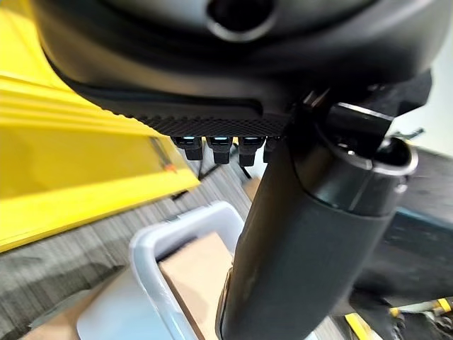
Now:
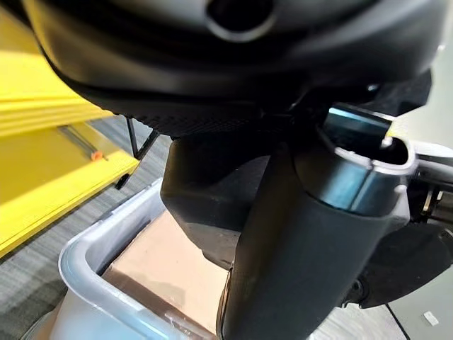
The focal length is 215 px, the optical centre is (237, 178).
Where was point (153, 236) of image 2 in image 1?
[200, 249]
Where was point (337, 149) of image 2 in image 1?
on the gripper
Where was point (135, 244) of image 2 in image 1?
[185, 250]
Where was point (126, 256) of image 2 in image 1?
[175, 259]
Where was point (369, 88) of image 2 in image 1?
on the gripper
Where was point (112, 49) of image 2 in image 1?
on the gripper
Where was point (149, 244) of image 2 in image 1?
[195, 255]
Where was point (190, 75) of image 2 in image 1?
on the gripper
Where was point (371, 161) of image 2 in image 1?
on the gripper
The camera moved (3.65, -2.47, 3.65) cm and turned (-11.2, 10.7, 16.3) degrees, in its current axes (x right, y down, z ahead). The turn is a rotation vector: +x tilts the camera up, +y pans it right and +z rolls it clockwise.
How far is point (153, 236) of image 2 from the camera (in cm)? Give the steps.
In image 1: (200, 249)
Lens distortion: small
With the camera's turn undone = (200, 249) rotated by (11.2, -10.7, -16.3) degrees = (176, 220)
Disparity in x = 176 - 153 = 23 px
Pixels from centre = 176 - 237 = -61 px
Depth = (focal length * move right - pixels from centre * move ahead) / disparity = (215 * 3.65 - (-61) * 3.65) / 23 = (784.75 - (-222.65)) / 23 = 1007.4 / 23 = 43.8 cm
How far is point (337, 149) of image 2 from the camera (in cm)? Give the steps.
In image 1: it moves with the camera, so can't triangulate
Estimated depth ~ 4.8 cm
